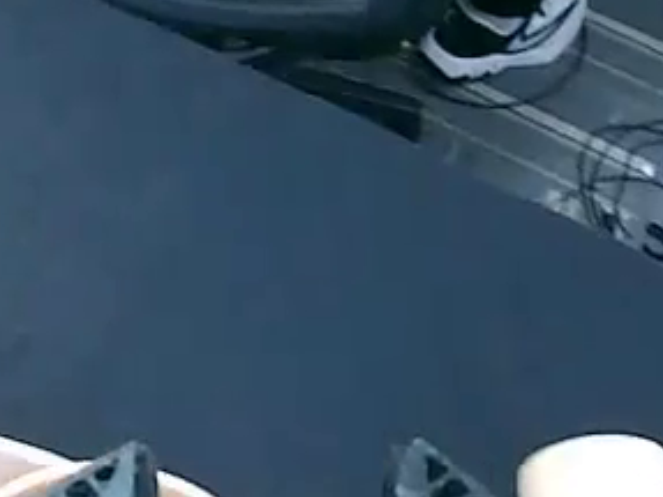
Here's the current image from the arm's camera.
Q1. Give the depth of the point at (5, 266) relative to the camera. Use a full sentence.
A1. Seen from the camera, the point at (5, 266) lies at a depth of 405 millimeters.

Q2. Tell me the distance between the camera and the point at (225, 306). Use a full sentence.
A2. Measured from the camera, the point at (225, 306) is 416 millimeters away.

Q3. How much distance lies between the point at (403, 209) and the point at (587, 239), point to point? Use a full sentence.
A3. The distance separating the point at (403, 209) and the point at (587, 239) is roughly 80 millimeters.

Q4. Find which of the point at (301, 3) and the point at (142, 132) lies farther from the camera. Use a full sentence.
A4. Checking the point at (301, 3) against the point at (142, 132), the farther from the camera turns out to be the point at (301, 3).

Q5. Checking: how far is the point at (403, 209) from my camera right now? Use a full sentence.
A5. The camera sees the point at (403, 209) at a depth of 457 millimeters.

